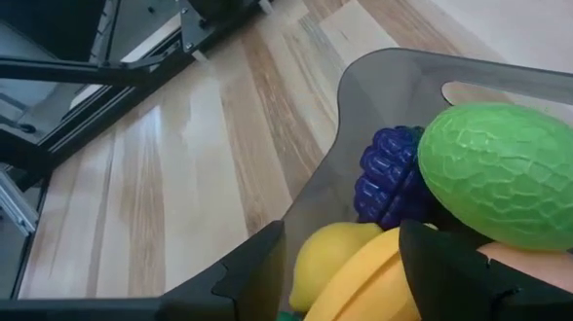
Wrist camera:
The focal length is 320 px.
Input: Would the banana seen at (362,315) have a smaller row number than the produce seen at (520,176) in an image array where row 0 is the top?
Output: no
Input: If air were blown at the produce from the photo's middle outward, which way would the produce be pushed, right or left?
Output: right
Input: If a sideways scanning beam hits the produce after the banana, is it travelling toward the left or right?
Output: right
